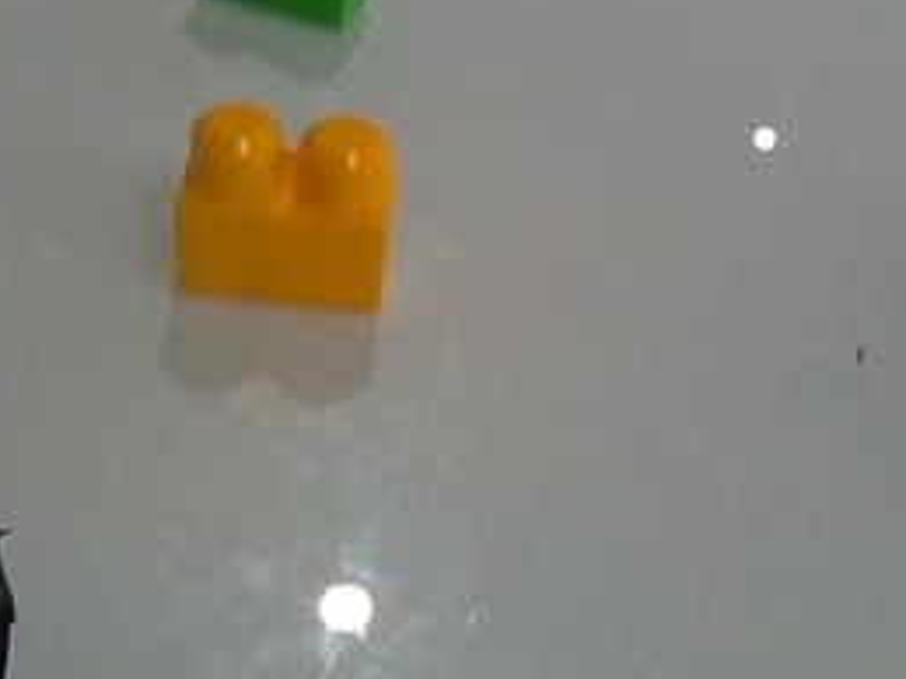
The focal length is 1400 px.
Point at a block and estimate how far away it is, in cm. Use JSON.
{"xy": [281, 222], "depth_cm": 40.8}
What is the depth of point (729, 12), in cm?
58.0
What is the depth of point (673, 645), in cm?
35.3
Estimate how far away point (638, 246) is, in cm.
46.5
